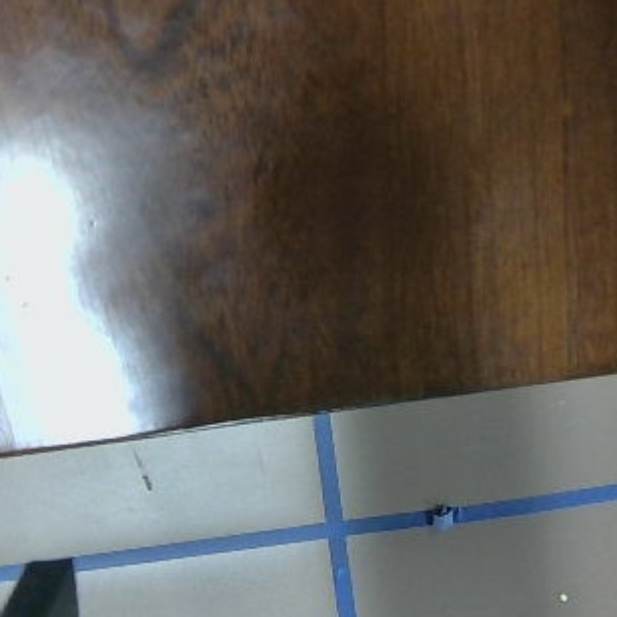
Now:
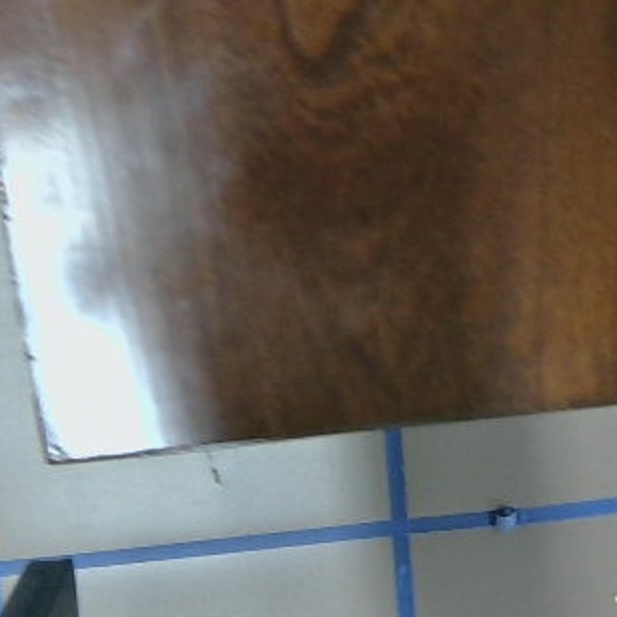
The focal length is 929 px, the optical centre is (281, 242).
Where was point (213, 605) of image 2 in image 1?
[152, 614]
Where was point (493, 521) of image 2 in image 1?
[430, 521]
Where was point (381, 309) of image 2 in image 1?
[232, 302]
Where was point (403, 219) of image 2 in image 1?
[248, 210]
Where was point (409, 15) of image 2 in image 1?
[239, 4]
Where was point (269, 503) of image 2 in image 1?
[203, 509]
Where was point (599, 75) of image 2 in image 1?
[437, 58]
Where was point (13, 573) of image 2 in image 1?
out of view
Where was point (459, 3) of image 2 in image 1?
out of view
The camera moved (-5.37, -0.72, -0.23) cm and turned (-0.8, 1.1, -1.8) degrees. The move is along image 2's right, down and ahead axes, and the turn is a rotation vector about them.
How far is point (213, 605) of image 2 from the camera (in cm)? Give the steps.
Match in image 1: (152, 614)
Lens distortion: small
Corrected for the turn = (152, 614) rotated by (0.8, -1.1, 1.8) degrees = (123, 596)
Parallax in x = 123 - 213 = -90 px
Pixels from centre = 123 - 281 = -158 px
Depth = (focal length * move right - pixels from centre * move ahead) / parallax = (929 * (-5.37) - (-158) * (-0.23)) / (-90) = (-4988.73 - 36.34) / (-90) = -5025.07 / (-90) = 55.8 cm
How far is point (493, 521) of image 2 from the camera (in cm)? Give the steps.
Match in image 1: (430, 521)
Lens distortion: small
Corrected for the turn = (430, 521) rotated by (0.8, -1.1, 1.8) degrees = (403, 510)
Parallax in x = 403 - 493 = -90 px
Pixels from centre = 403 - 281 = 122 px
Depth = (focal length * move right - pixels from centre * move ahead) / parallax = (929 * (-5.37) - 122 * (-0.23)) / (-90) = (-4988.73 - (-28.06)) / (-90) = -4960.67 / (-90) = 55.1 cm
